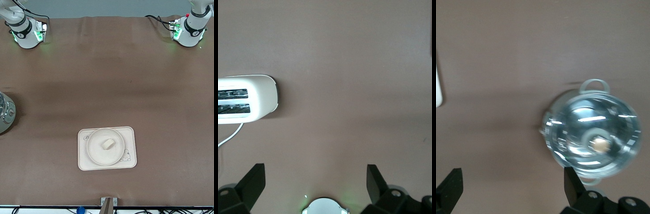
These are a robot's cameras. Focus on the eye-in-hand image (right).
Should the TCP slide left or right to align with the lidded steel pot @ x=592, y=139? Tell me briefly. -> To center on the lidded steel pot @ x=592, y=139, the arm must translate right.
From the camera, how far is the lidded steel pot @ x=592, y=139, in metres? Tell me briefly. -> The camera is separated from the lidded steel pot @ x=592, y=139 by 0.429 m.
